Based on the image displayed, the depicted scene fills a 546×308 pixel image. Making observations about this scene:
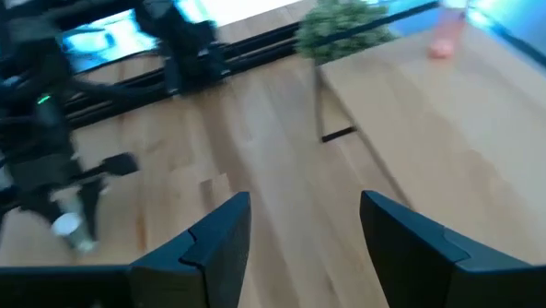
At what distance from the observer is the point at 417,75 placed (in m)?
0.319

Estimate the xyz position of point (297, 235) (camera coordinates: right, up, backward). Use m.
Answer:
(0.033, -0.107, -0.392)

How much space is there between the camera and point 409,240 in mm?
73

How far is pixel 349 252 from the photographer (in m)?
0.370

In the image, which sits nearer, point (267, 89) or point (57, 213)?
point (57, 213)

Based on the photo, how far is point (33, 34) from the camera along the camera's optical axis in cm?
33.2

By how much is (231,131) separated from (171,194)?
141 mm

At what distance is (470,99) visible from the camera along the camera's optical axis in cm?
28.9

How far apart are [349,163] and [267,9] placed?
0.471 meters

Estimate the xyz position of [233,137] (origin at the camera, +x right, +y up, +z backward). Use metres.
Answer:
(-0.066, 0.027, -0.505)

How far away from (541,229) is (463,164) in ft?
0.228

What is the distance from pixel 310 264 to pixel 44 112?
0.364m

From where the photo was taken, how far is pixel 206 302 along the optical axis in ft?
0.199

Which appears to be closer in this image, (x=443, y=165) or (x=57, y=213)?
(x=443, y=165)

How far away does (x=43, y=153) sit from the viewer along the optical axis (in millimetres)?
345

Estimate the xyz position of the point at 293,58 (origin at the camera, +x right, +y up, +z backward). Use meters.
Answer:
(0.041, 0.192, -0.597)

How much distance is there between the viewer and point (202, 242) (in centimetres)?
6.8

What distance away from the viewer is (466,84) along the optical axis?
0.986 ft

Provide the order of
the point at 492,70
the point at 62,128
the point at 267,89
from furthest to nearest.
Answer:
the point at 267,89
the point at 62,128
the point at 492,70

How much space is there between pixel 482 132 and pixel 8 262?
624mm

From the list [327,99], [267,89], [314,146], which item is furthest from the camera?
[267,89]
